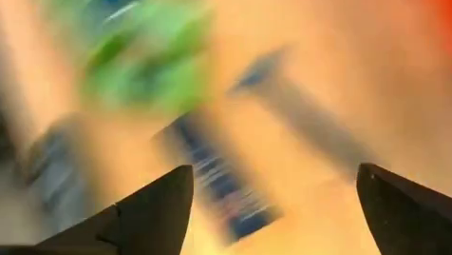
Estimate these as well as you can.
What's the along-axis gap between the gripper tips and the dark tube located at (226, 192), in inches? 4.5
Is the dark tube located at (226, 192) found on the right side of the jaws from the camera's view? no
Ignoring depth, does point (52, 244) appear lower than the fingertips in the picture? yes
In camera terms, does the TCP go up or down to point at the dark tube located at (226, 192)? down
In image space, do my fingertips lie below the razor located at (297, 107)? yes
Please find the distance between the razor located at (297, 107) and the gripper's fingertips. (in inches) 4.7
